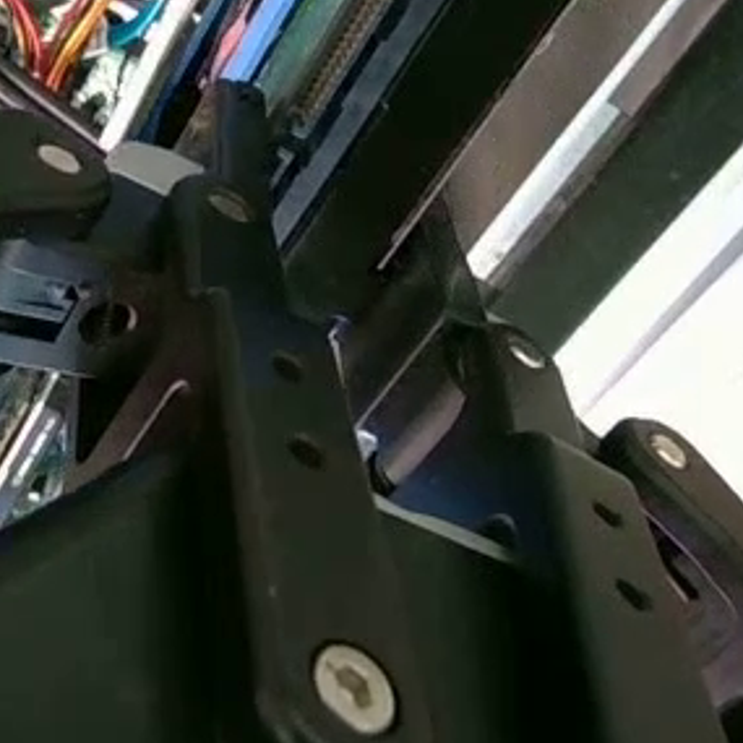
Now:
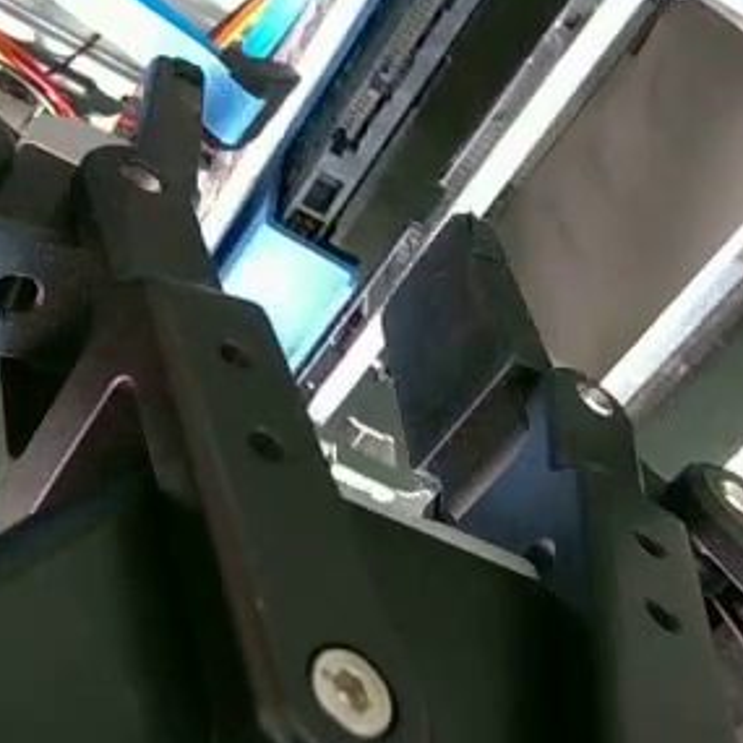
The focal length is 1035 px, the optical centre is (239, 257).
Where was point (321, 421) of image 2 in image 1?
hidden
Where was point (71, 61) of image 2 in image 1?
out of view
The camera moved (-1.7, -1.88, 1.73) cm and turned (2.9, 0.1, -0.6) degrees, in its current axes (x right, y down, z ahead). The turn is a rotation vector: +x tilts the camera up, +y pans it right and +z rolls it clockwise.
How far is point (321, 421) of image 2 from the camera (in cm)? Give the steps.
Match in image 1: hidden, so can't triangulate
Depth by eye ≈ 21.7 cm
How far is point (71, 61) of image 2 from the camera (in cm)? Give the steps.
Match in image 1: out of view, so can't triangulate
Depth by eye ≈ 34.2 cm
